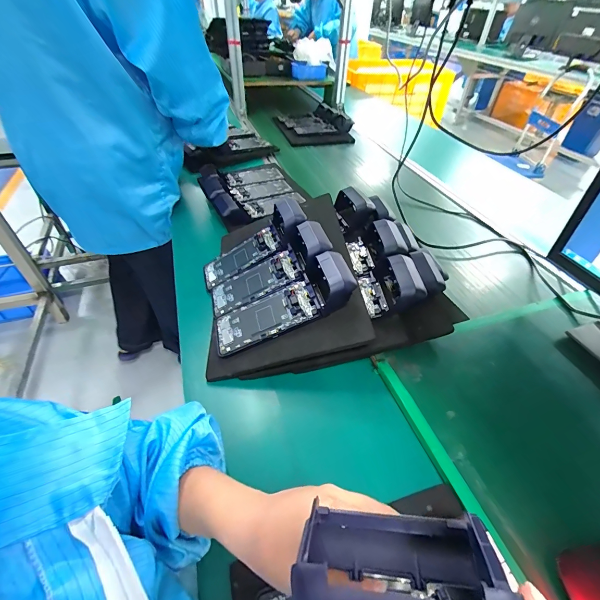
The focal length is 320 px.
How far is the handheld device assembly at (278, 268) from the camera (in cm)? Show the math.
Edge pixels: (210, 292), (328, 239)
Physical span ≈ 21.5 cm
Span in the image = sqrt((328 - 210)^2 + (292 - 239)^2) = 129 px
Depth = focal length * physical span / span in the image = 320 * 21.5 / 129 = 53.3 cm
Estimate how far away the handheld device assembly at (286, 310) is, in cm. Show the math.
Edge pixels: (218, 351), (349, 269)
Physical span ≈ 23.1 cm
Span in the image = sqrt((349 - 218)^2 + (351 - 269)^2) = 155 px
Depth = focal length * physical span / span in the image = 320 * 23.1 / 155 = 47.7 cm
